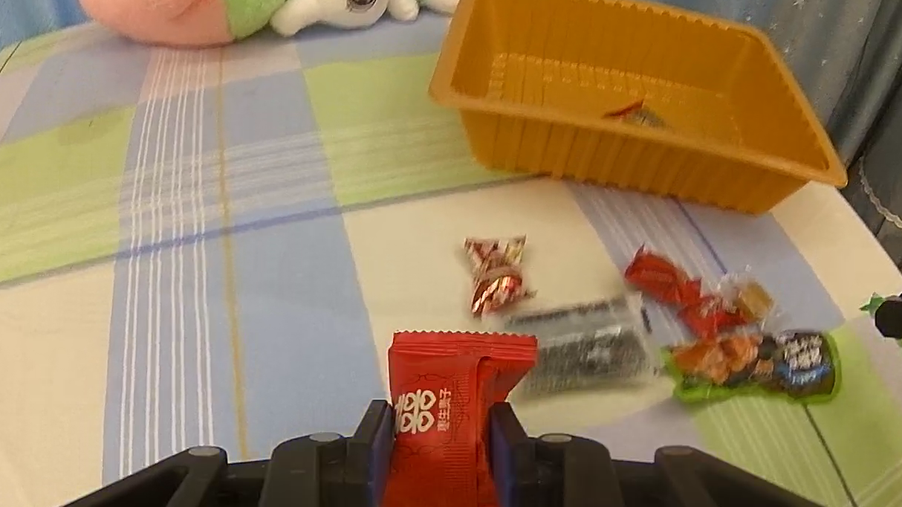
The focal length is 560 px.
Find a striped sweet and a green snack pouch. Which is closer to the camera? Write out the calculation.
Striped sweet: at (494, 276), depth ≈ 29.5 cm
Green snack pouch: at (754, 366), depth ≈ 25.1 cm
Comparison: 25.1 < 29.5
Closer to the camera: green snack pouch
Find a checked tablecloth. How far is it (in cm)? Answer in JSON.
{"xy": [122, 224], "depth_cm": 32.3}
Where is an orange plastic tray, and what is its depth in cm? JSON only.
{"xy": [613, 143], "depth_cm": 31.7}
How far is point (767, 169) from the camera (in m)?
0.30
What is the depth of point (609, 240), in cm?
33.3
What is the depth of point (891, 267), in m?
0.33
